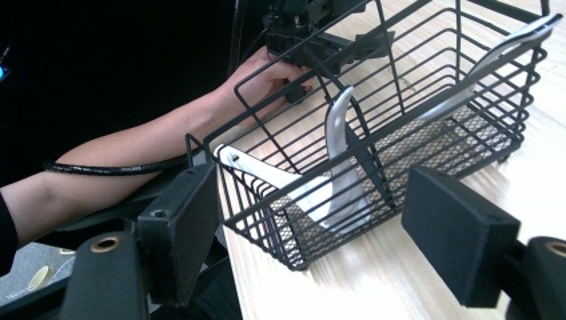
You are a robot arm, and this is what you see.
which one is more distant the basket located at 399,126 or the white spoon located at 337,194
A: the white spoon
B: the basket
A

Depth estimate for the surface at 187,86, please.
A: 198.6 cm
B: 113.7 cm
B

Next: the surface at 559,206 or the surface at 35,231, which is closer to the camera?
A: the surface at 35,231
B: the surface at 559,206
B

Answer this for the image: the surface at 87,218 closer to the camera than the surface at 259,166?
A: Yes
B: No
B

